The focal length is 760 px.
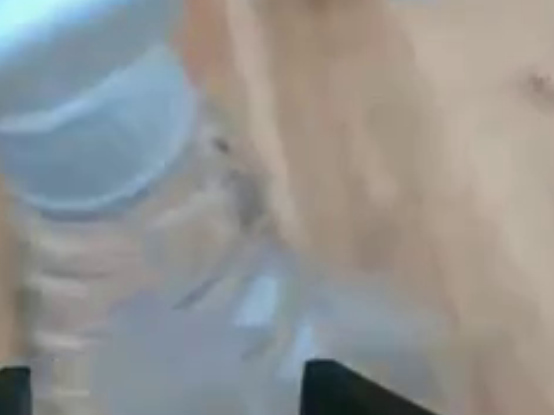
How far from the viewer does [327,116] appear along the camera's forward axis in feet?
1.324

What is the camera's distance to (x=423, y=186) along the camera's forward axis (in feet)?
1.204

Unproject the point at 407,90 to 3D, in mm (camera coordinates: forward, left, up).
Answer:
(403, -60, 57)

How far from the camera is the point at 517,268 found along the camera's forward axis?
1.096ft

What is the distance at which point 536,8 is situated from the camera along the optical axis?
1.362ft

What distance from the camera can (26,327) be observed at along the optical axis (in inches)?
14.29

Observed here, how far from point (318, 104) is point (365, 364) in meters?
0.146

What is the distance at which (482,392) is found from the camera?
306 mm

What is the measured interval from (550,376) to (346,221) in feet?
0.346

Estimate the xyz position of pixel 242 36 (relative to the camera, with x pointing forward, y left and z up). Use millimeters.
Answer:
(453, 22, 98)

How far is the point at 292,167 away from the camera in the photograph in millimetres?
389

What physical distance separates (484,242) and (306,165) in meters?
0.091

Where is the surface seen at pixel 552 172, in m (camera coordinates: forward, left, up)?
(0.358, -0.112, 0.014)

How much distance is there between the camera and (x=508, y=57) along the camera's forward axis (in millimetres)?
401

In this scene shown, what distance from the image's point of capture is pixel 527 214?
0.348 m
